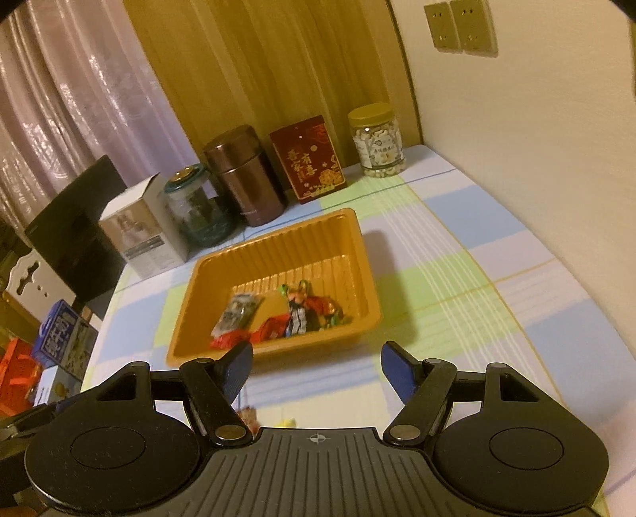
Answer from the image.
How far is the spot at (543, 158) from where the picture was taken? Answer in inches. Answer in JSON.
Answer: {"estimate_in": 11.0}
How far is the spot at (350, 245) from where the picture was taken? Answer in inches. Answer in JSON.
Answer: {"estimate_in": 16.8}
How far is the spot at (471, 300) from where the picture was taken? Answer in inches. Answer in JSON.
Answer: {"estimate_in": 12.9}
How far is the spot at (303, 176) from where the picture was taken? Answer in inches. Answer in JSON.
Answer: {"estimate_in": 22.2}
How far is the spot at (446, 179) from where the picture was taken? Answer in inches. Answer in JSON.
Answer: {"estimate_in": 20.2}
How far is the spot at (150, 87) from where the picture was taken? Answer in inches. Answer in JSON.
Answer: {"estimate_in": 41.2}
